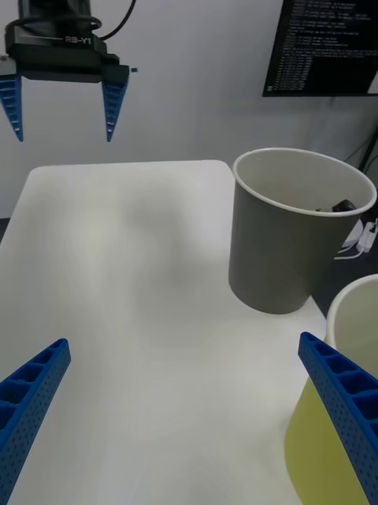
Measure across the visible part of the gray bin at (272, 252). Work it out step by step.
True size ≈ 27.5 cm
Edge pixels: (299, 308), (305, 150)
Size in pixels = sqrt((305 - 299)^2 + (308 - 150)^2) = 158 px
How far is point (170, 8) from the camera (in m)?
1.406
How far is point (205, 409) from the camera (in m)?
0.420
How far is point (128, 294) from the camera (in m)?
0.568
